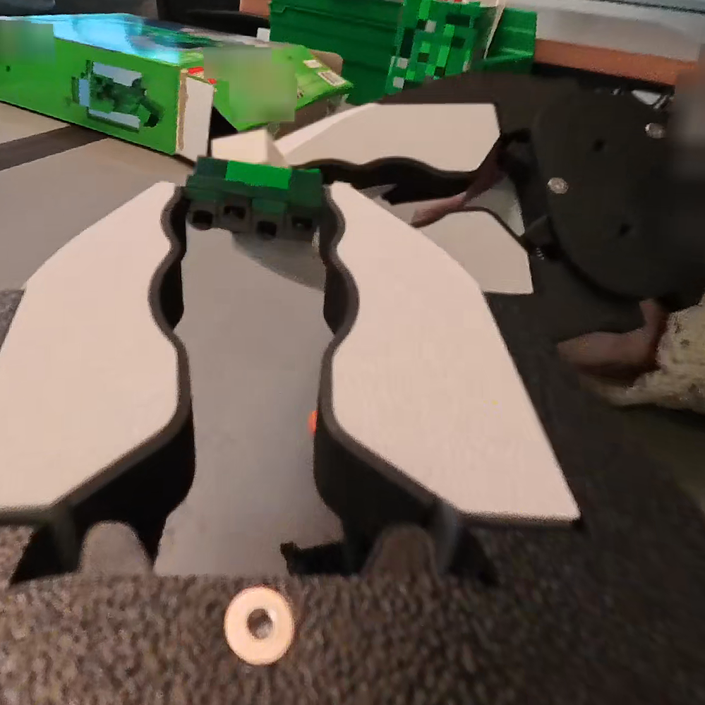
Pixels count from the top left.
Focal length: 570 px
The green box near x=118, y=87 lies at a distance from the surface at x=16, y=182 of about 131 millimeters.
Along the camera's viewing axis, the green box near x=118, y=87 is 418 millimeters out.
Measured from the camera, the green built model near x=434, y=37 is 425 millimeters away.
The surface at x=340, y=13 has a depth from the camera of 625 millimeters.
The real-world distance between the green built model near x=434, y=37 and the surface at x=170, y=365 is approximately 438 millimeters.
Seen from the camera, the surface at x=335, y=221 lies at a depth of 113 millimeters.
